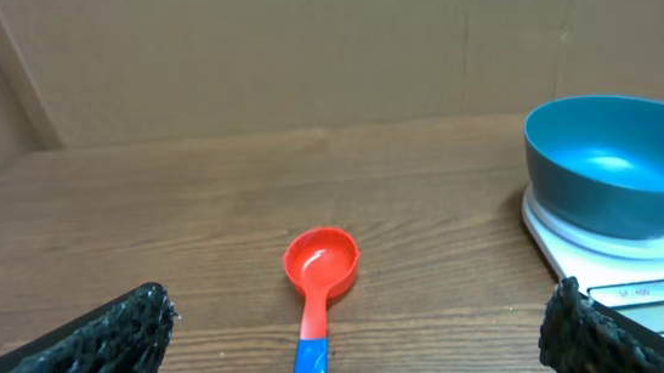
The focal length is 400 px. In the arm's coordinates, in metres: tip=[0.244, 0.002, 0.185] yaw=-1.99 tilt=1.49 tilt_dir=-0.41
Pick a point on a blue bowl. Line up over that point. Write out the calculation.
Blue bowl: at (639, 165)
Going straight down, the gripper lands: below the picture
Offset right in the picture ≈ 0.266 m
Offset up in the picture ≈ 0.272 m
Picture right, in the arm's axes = (cos(yaw), sin(yaw)) = (cos(-1.99), sin(-1.99)) = (-0.407, -0.913)
Picture up, in the arm's axes = (-sin(yaw), cos(yaw)) = (0.913, -0.407)
Move = offset right * picture right + offset up * picture up = 0.266 * (-0.407, -0.913) + 0.272 * (0.913, -0.407) = (0.140, -0.354) m
Target = tip + move = (0.244, 0.002) + (0.140, -0.354) = (0.384, -0.352) m
Distance to move = sqrt(0.140^2 + (-0.354)^2) = 0.381 m
Already lined up (within 0.02 m)? 0.381 >= 0.02, so no
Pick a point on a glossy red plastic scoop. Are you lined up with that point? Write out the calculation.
Glossy red plastic scoop: at (321, 256)
Going straight down, the gripper lands: below the picture
Offset right in the picture ≈ -0.051 m
Offset up in the picture ≈ 0.205 m
Picture right, in the arm's axes = (cos(yaw), sin(yaw)) = (cos(-1.99), sin(-1.99)) = (-0.407, -0.913)
Picture up, in the arm's axes = (-sin(yaw), cos(yaw)) = (0.913, -0.407)
Move = offset right * picture right + offset up * picture up = -0.051 * (-0.407, -0.913) + 0.205 * (0.913, -0.407) = (0.208, -0.037) m
Target = tip + move = (0.244, 0.002) + (0.208, -0.037) = (0.452, -0.035) m
Distance to move = sqrt(0.208^2 + (-0.037)^2) = 0.211 m
Lined up (within 0.02 m)? 0.211 >= 0.02, so no
